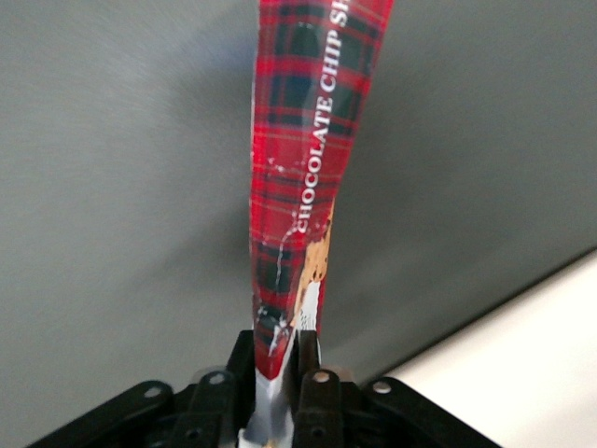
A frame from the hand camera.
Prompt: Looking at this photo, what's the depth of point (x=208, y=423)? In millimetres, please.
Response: 88 millimetres

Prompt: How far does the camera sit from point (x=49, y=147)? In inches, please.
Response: 6.5 inches

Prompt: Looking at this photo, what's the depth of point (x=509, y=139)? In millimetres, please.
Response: 208 millimetres

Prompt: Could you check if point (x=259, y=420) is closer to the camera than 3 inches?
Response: Nope

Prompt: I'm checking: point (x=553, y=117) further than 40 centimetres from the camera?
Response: Nope

